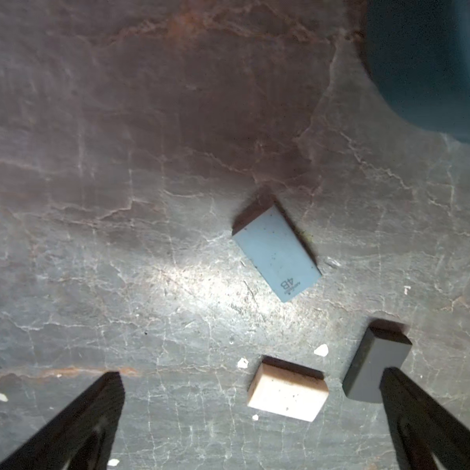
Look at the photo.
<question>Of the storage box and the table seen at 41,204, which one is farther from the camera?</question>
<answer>The table.</answer>
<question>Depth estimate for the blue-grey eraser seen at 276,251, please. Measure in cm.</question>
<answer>12.7cm.</answer>
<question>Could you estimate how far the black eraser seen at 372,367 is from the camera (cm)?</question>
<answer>15.5cm.</answer>
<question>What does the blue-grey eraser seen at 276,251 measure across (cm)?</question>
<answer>2.4cm.</answer>
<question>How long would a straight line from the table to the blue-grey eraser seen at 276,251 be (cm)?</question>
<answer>11.1cm.</answer>
